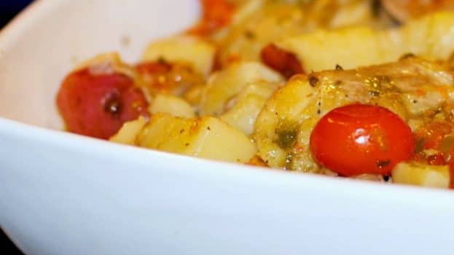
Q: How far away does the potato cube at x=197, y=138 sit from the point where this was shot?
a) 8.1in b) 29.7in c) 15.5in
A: c
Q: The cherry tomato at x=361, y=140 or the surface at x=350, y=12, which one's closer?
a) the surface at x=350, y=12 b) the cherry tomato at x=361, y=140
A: b
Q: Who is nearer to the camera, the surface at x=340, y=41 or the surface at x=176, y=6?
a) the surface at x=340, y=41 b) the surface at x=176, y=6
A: a
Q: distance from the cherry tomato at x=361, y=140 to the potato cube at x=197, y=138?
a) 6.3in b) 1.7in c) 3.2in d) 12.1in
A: b
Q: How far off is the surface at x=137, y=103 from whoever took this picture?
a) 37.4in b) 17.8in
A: b
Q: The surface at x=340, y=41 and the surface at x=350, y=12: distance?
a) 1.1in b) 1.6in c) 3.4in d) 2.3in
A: d
